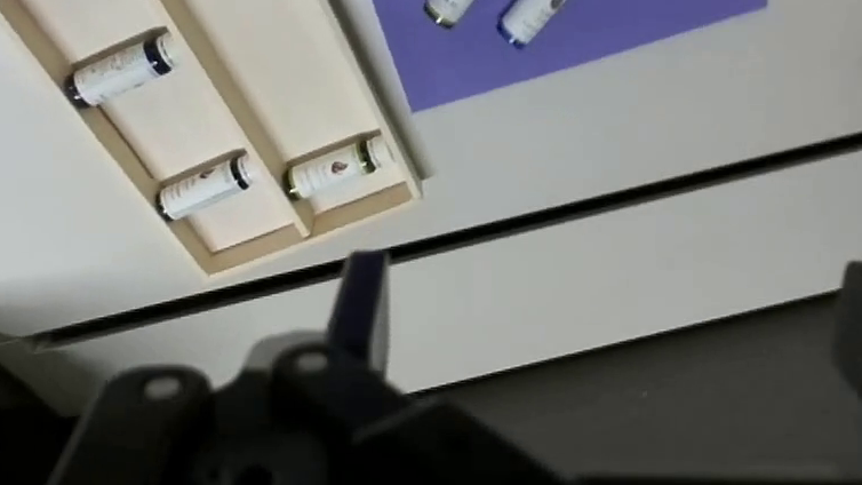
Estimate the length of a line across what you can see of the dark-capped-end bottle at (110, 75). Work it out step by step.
Physical span ≈ 7.1 cm
Opposite edges: (68, 95), (168, 49)
Span in the image = √((168 − 68)² + (95 − 49)²) = 110 px
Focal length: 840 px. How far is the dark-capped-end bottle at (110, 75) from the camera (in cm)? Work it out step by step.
Distance = focal length × physical span ÷ span in the image = 840 × 7.1 ÷ 110 = 54.2 cm
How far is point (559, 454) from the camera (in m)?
0.732
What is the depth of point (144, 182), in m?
0.585
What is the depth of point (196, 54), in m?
0.527
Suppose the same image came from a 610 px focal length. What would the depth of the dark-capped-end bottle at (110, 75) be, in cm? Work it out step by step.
Distance = focal length × physical span ÷ span in the image = 610 × 7.1 ÷ 110 = 39.4 cm
